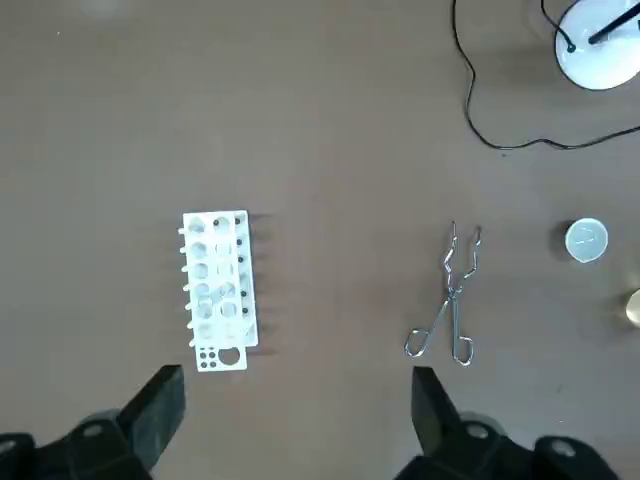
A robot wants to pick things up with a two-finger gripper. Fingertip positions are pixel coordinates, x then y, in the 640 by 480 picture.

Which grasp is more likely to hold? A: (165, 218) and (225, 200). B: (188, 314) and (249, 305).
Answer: B

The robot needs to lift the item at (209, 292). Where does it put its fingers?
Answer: [[185, 292], [247, 286]]

